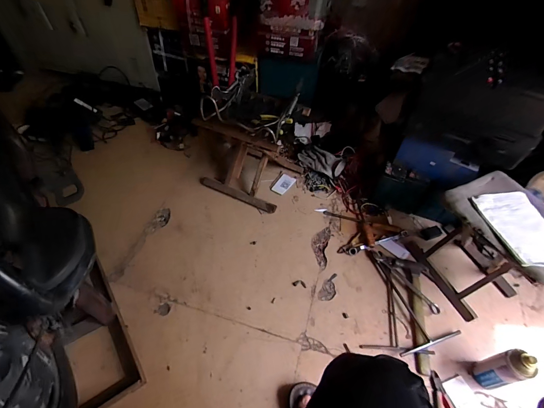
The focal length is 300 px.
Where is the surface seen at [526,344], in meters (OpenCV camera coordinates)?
(0.761, 0.421, 0.910)

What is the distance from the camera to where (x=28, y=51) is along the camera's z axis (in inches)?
61.78

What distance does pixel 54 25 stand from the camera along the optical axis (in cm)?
139.1

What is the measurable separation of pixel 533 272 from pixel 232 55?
3.789 ft

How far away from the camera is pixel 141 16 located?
121.7 centimetres

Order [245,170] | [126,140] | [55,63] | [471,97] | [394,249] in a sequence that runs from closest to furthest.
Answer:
1. [471,97]
2. [394,249]
3. [245,170]
4. [126,140]
5. [55,63]

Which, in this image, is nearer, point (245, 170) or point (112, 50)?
point (245, 170)

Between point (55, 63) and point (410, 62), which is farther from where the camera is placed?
point (55, 63)

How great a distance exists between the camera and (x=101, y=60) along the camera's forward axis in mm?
1453

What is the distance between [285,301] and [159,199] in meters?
0.598

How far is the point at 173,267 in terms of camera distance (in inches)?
37.57

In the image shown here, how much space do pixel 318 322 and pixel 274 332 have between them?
0.435ft

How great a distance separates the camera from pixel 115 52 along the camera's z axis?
140.4cm

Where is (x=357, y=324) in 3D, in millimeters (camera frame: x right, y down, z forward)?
(245, 346, 875)

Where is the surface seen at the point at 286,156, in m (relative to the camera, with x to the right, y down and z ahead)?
(0.060, -0.198, 1.271)

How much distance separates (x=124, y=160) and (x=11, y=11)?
931 mm

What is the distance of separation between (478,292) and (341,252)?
44.7 centimetres

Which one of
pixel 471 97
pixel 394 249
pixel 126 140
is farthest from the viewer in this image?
pixel 126 140

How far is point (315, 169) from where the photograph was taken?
121.2 cm

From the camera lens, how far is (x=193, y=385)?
0.754 meters

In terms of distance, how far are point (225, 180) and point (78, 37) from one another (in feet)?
3.313

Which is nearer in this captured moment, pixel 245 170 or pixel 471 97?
pixel 471 97

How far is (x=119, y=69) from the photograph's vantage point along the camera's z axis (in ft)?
4.782
